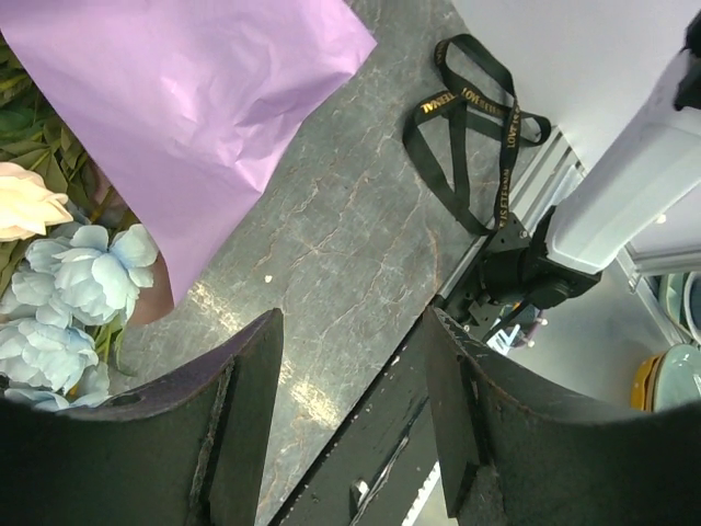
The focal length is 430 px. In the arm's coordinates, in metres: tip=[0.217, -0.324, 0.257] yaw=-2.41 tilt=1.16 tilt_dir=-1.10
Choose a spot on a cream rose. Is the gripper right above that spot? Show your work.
Cream rose: at (30, 207)
Where the gripper would land: (203, 339)
Error right in the picture ≈ -0.116 m
Error up in the picture ≈ 0.065 m
Picture right, in the arm's axes = (cos(yaw), sin(yaw)) = (cos(-2.41), sin(-2.41)) = (-0.744, -0.668)
Picture up, in the arm's axes = (-sin(yaw), cos(yaw)) = (0.668, -0.744)
Move = error right · picture right + error up · picture up = -0.116 · (-0.744, -0.668) + 0.065 · (0.668, -0.744) = (0.130, 0.029) m
Target = tip + move = (0.217, -0.324) + (0.130, 0.029) = (0.347, -0.295) m
Length of the move = √(0.130² + 0.029²) = 0.133 m
Lined up (within 0.02 m)? 0.133 ≥ 0.02, so no
